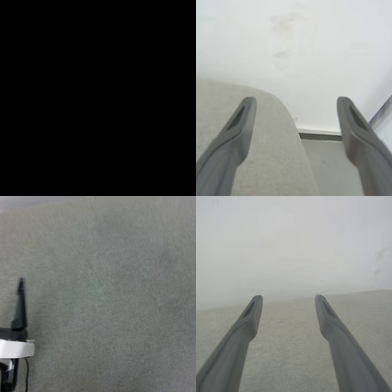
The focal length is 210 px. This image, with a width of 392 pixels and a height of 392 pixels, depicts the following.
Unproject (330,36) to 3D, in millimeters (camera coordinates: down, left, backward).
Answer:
(-173, -103, -570)

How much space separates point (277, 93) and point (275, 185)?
39.6 cm

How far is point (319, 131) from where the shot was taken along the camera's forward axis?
2.680ft

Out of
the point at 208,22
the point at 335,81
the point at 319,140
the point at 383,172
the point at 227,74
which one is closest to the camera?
the point at 383,172

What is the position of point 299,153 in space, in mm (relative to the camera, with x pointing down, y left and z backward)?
(96, -10, -359)

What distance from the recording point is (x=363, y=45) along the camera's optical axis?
2.011 ft

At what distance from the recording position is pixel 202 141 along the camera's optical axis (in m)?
0.293

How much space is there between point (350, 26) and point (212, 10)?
360 mm

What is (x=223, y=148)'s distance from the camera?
0.075 meters

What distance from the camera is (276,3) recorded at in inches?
19.00

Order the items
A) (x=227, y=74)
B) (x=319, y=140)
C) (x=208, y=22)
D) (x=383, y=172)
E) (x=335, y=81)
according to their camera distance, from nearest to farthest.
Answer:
(x=383, y=172) < (x=208, y=22) < (x=227, y=74) < (x=335, y=81) < (x=319, y=140)

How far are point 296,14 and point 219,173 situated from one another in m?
0.501

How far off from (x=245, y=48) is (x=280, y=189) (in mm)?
376

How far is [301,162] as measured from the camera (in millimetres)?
344

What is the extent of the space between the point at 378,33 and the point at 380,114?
1.167ft

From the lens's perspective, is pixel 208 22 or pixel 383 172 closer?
pixel 383 172

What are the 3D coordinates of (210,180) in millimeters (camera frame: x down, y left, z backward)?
(26, 26, -65)

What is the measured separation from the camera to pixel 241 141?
3.23 inches

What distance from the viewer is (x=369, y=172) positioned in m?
0.073

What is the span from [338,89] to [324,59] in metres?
0.145

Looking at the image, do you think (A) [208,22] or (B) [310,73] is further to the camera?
(B) [310,73]

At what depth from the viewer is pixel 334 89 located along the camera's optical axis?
0.707 metres

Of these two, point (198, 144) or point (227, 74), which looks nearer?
point (198, 144)
